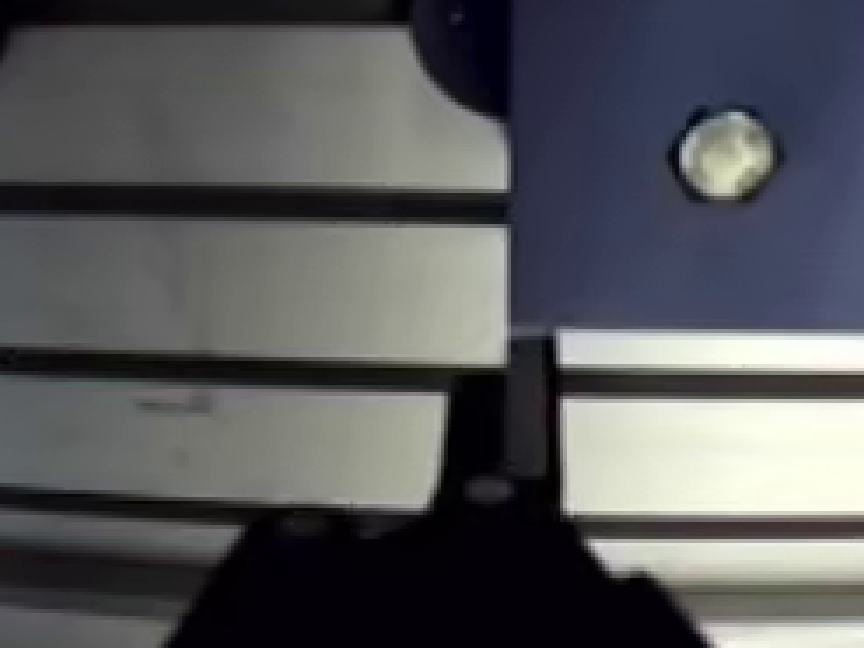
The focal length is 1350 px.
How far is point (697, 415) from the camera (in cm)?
34.7
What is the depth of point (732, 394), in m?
0.346
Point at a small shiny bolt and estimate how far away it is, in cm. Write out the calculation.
Pixel: (725, 155)
Edge pixels: (676, 155), (778, 155)
Apparent size = 778 - 676 = 102 px
Actual size ≈ 1.8 cm
Depth = focal length · actual size / apparent size = 1350 · 1.8 / 102 = 23.8 cm
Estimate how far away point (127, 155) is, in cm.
31.1
